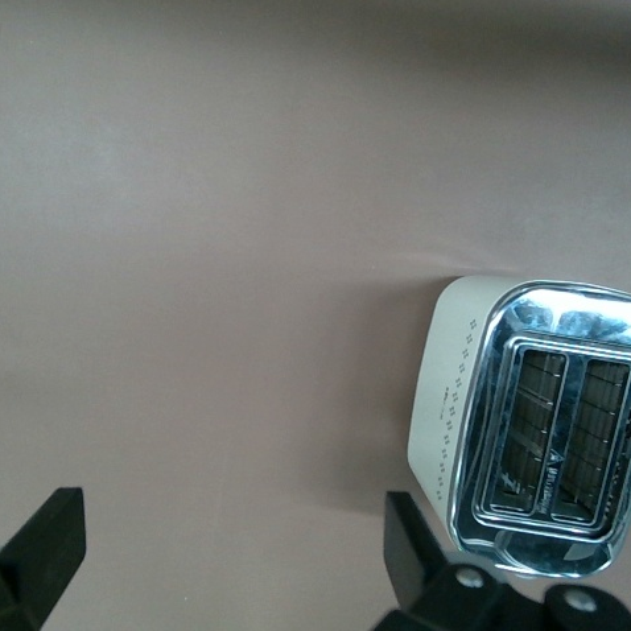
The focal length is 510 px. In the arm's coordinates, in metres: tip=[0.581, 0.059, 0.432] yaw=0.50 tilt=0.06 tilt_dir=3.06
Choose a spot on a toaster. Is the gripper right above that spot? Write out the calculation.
Toaster: at (533, 425)
Going straight down, the gripper lands at: (277, 336)
Error right in the image ~ 0.225 m
Error up in the image ~ -0.060 m
Image right, in the arm's axes = (cos(yaw), sin(yaw)) = (cos(0.50), sin(0.50)) = (0.878, 0.479)
Image up, in the arm's axes = (-sin(yaw), cos(yaw)) = (-0.479, 0.878)
Move = error right * image right + error up * image up = 0.225 * (0.878, 0.479) + (-0.060) * (-0.479, 0.878) = (0.226, 0.055) m
New position = tip + move = (0.581, 0.059) + (0.226, 0.055) = (0.807, 0.114) m
Length of the move = sqrt(0.226**2 + 0.055**2) = 0.233 m
Lined up (within 0.02 m)? 0.233 >= 0.02, so no
